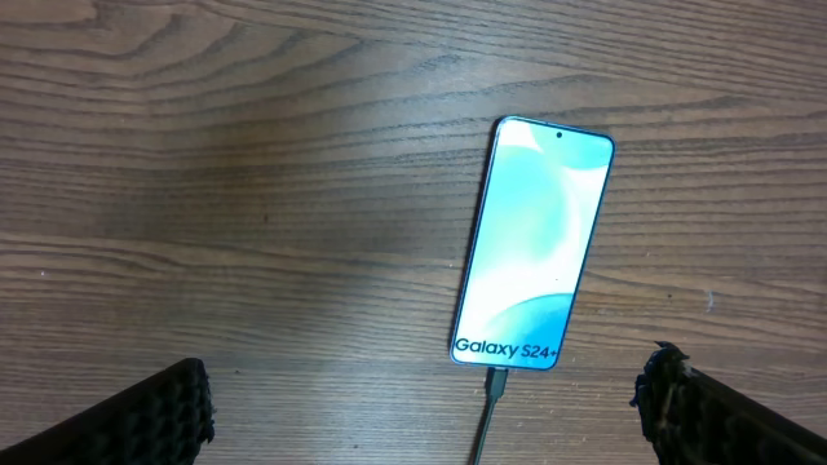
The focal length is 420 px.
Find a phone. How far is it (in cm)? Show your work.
Position in the image: (549, 160)
Edge pixels: (506, 367), (557, 126)
Span in the image = √((557 − 506)² + (367 − 126)²) = 246 px
Actual span ≈ 15.6 cm
Depth = focal length × actual span ÷ span in the image = 420 × 15.6 ÷ 246 = 26.6 cm
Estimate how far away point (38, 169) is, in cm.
22.1
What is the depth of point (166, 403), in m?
0.077
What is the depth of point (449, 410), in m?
0.290
